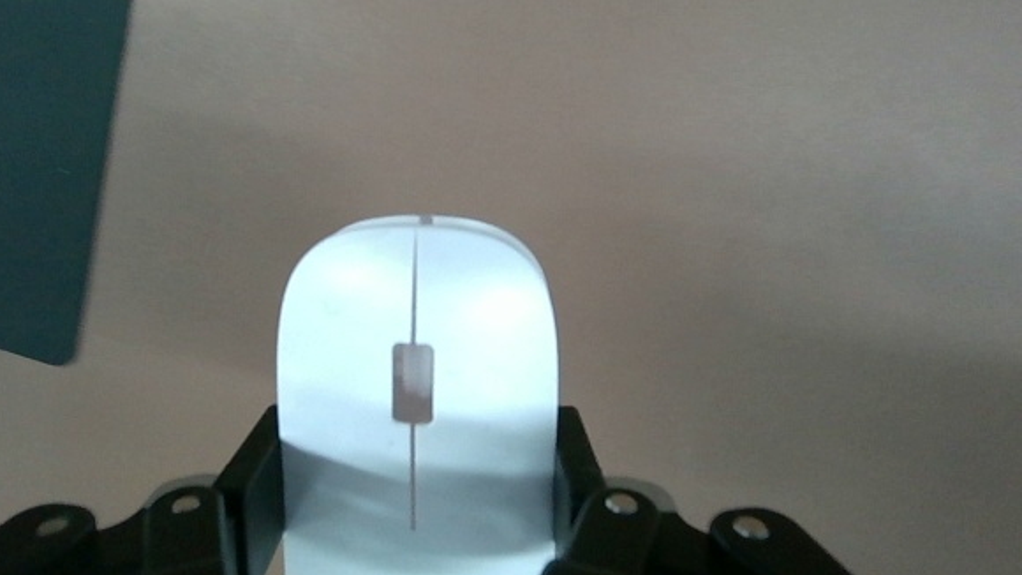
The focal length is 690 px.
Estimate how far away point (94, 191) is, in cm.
33.3
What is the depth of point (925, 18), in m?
0.291
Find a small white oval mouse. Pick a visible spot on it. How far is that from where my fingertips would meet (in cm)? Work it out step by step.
Where the fingertips would meet: at (420, 461), depth ≈ 16.4 cm
Small white oval mouse: at (416, 328), depth ≈ 12.9 cm
Ahead = object depth - fingertip depth = 12.9 - 16.4 = -3.5 cm
Right of the fingertips ≈ 0.1 cm
Down from the fingertips ≈ -3.9 cm
Distance = √(ahead² + right² + down²) = √((-3.5)² + 0.1² + (-3.9)²) = 5.2 cm
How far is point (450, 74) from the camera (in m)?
0.311
